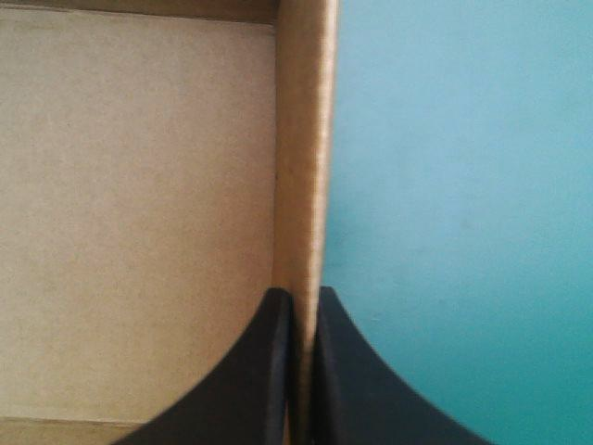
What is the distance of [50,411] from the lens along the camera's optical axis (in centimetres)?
20.1

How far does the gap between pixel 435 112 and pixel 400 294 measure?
0.286 ft

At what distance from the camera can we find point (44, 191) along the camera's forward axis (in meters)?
0.186

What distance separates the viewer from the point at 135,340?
19.8 centimetres

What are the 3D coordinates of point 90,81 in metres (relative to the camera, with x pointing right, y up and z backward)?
(-0.080, 0.047, -0.180)

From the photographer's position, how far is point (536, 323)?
228 mm

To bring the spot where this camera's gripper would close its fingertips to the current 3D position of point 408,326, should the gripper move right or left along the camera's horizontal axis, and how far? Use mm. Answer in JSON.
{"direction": "right", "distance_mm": 53}

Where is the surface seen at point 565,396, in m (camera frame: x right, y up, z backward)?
(0.137, -0.099, -0.235)

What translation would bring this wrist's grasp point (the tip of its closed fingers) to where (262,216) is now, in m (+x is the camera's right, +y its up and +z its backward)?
(-0.015, 0.026, -0.070)

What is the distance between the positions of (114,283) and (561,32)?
227 millimetres

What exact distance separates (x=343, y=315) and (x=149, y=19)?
0.140 meters

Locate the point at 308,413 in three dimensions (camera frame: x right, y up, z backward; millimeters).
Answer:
(3, -46, -99)

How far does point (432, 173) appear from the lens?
0.215 meters

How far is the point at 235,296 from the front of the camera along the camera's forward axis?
0.198m

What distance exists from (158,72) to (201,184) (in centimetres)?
4.7

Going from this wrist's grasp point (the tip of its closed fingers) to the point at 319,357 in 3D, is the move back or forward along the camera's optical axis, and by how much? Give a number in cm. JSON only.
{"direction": "back", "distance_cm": 3.2}

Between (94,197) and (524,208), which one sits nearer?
(94,197)

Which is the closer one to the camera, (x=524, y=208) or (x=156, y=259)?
(x=156, y=259)

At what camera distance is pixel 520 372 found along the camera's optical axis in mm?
231

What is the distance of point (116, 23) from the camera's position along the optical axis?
0.178 meters

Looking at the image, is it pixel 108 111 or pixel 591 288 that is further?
pixel 591 288

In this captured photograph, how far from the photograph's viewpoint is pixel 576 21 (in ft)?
0.689

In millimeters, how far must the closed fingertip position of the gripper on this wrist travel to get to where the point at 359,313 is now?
105

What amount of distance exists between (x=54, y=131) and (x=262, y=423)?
0.160 m

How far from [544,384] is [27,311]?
0.804 ft
